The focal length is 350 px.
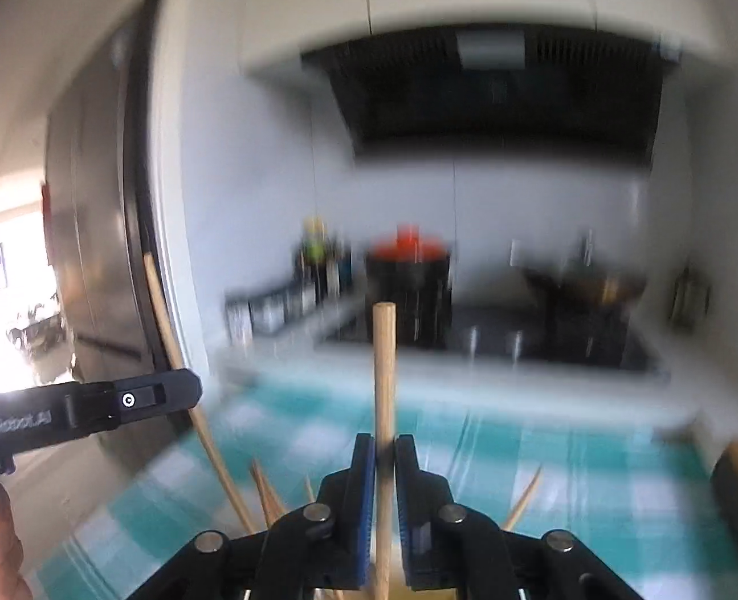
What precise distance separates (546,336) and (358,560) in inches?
30.29

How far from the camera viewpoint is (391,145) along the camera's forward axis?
95.2 cm

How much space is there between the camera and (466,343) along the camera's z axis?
2.179ft

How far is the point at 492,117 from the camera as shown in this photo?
791mm

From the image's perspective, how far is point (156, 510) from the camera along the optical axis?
0.352 meters

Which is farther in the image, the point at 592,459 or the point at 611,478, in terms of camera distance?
the point at 592,459

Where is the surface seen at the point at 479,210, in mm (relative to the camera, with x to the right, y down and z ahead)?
(329, -279, 1001)

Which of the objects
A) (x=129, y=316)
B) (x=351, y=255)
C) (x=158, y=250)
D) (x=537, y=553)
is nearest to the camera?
(x=537, y=553)

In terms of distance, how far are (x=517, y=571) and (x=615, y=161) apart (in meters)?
1.024

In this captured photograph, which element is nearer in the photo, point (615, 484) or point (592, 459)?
point (615, 484)

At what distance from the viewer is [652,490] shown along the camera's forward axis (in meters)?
0.306

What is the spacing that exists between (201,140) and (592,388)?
0.953 meters

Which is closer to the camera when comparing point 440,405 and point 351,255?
point 440,405

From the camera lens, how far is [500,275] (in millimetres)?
1021

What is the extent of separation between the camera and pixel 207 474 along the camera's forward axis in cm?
43.3

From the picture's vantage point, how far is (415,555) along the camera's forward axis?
2.45 inches

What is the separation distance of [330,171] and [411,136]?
0.343 metres

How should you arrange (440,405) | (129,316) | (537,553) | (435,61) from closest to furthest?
(537,553), (440,405), (435,61), (129,316)

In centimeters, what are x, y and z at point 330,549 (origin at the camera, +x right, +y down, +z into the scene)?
(-0.9, 5.4, 6.2)

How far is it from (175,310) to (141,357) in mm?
292

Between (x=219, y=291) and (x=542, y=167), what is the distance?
3.110ft

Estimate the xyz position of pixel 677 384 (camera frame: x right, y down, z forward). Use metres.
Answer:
(0.580, 0.133, 0.452)

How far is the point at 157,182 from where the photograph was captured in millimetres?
612
